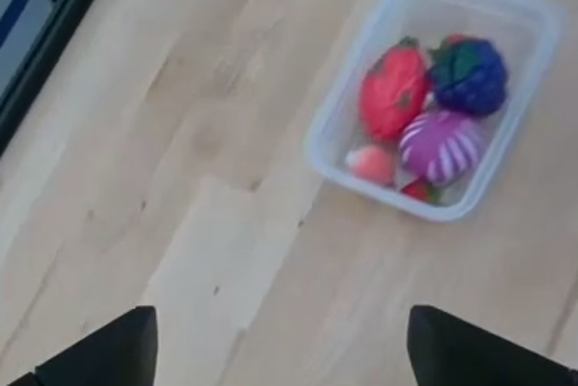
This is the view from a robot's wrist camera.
fingers -> the red fruit at (396, 84): lateral, vertical, depth in meters?
0.098 metres right / 0.039 metres up / 0.276 metres forward

How far do I need to slide sideways to line up with the red strawberry at (416, 189) in meters?
0.114 metres right

Camera-to-red strawberry at (416, 189) range in meters?
0.361 metres

